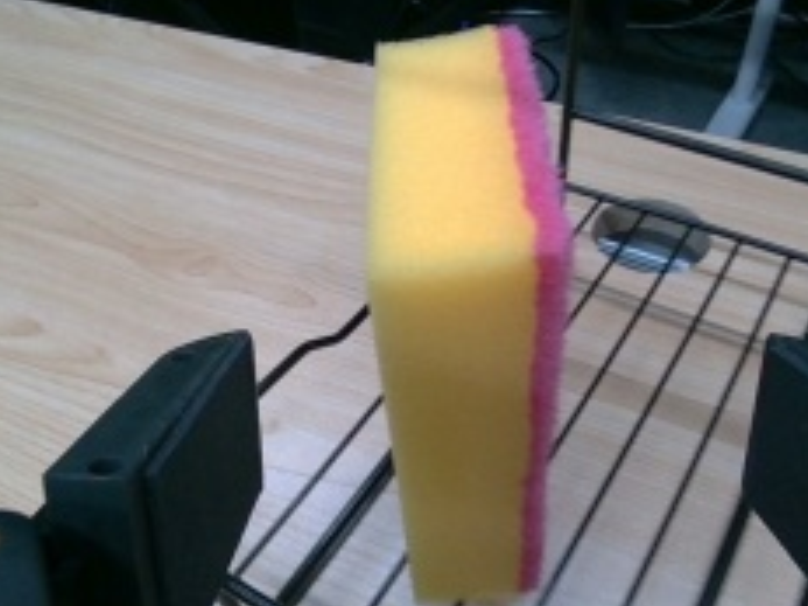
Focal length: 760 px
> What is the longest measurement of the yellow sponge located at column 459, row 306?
My estimate is 4.8 inches.
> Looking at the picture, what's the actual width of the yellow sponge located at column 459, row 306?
Looks like 1.1 inches.
